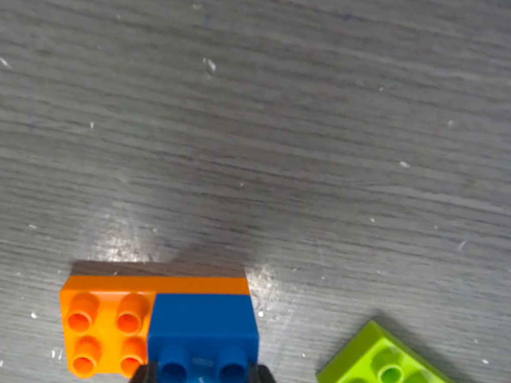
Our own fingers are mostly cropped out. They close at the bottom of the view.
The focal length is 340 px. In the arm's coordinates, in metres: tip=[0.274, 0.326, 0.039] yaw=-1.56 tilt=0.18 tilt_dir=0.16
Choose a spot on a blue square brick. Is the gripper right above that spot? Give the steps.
Blue square brick: at (203, 327)
Going straight down, the gripper lands at: (215, 380)
Gap right in the image ≈ -0.004 m
Gap up in the image ≈ 0.012 m
Image right, in the arm's axes = (cos(yaw), sin(yaw)) = (cos(-1.56), sin(-1.56)) = (0.011, -1.000)
Image up, in the arm's axes = (-sin(yaw), cos(yaw)) = (1.000, 0.011)
Move = gap right * image right + gap up * image up = -0.004 * (0.011, -1.000) + 0.012 * (1.000, 0.011) = (0.012, 0.004) m
Goal = tip + move = (0.274, 0.326) + (0.012, 0.004) = (0.286, 0.330) m
Length of the move = sqrt(0.012^2 + 0.004^2) = 0.013 m
Lined up (within 0.02 m)? 0.013 < 0.02, so yes
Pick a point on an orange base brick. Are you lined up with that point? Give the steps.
Orange base brick: at (105, 332)
Going straight down, the gripper lands at: (215, 380)
Gap right in the image ≈ -0.038 m
Gap up in the image ≈ -0.001 m
Image right, in the arm's axes = (cos(yaw), sin(yaw)) = (cos(-1.56), sin(-1.56)) = (0.011, -1.000)
Image up, in the arm's axes = (-sin(yaw), cos(yaw)) = (1.000, 0.011)
Move = gap right * image right + gap up * image up = -0.038 * (0.011, -1.000) + (-0.001) * (1.000, 0.011) = (-0.001, 0.038) m
Goal = tip + move = (0.274, 0.326) + (-0.001, 0.038) = (0.273, 0.364) m
Length of the move = sqrt((-0.001)^2 + 0.038^2) = 0.038 m
Lined up (within 0.02 m)? 0.038 >= 0.02, so no
